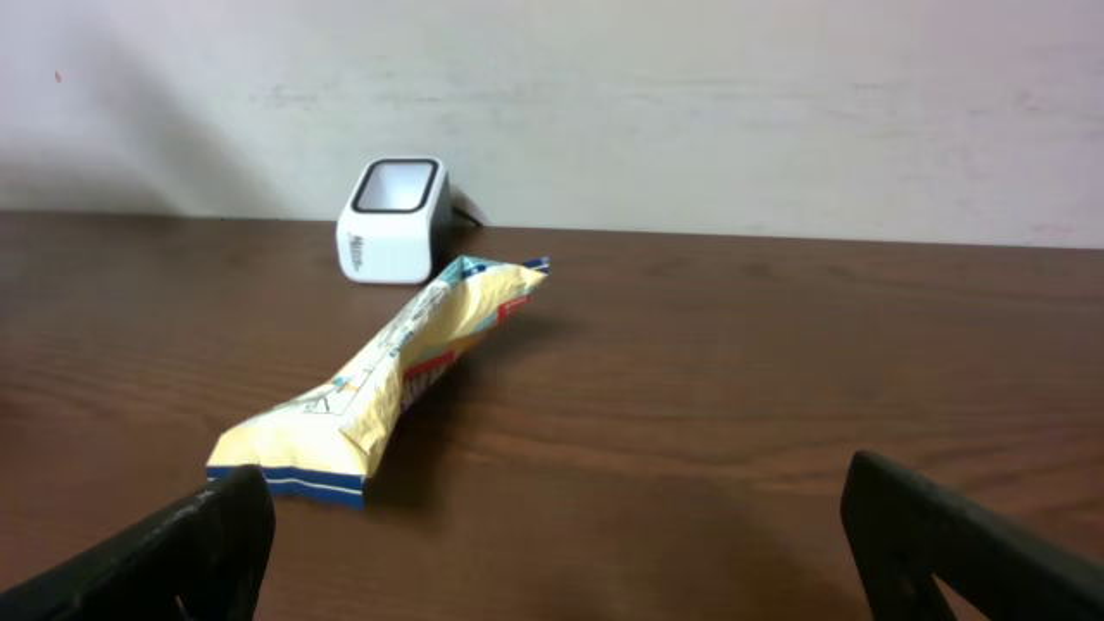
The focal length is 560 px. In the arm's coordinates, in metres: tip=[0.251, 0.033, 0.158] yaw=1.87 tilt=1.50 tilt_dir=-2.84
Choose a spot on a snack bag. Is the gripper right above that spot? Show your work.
Snack bag: at (316, 440)
Going straight down, the gripper lands: below the picture
Error right in the picture: about -0.116 m
Error up in the picture: about 0.138 m
Picture right, in the arm's axes = (cos(yaw), sin(yaw)) = (cos(1.87), sin(1.87)) = (-0.295, 0.956)
Picture up, in the arm's axes = (-sin(yaw), cos(yaw)) = (-0.956, -0.295)
Move = error right * picture right + error up * picture up = -0.116 * (-0.295, 0.956) + 0.138 * (-0.956, -0.295) = (-0.098, -0.152) m
New position = tip + move = (0.251, 0.033) + (-0.098, -0.152) = (0.153, -0.119) m
Length of the move = sqrt((-0.098)^2 + (-0.152)^2) = 0.181 m
Lined up (within 0.02 m)? 0.181 >= 0.02, so no
